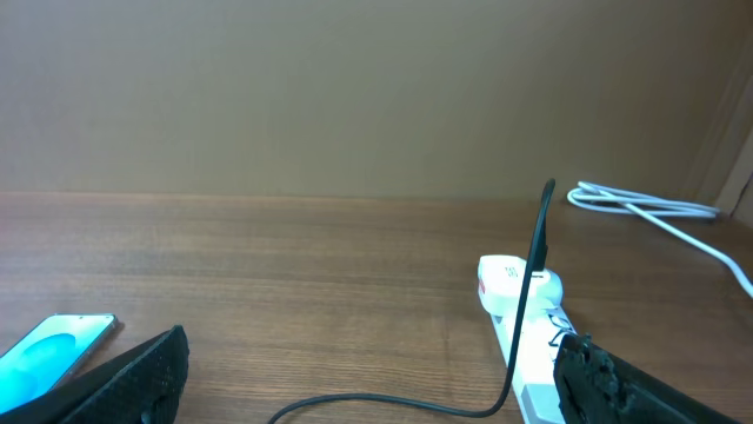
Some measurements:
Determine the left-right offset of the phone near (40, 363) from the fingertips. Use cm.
Left 27.2 cm
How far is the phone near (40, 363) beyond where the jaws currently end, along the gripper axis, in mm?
Around 155 mm
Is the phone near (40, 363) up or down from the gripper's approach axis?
Down
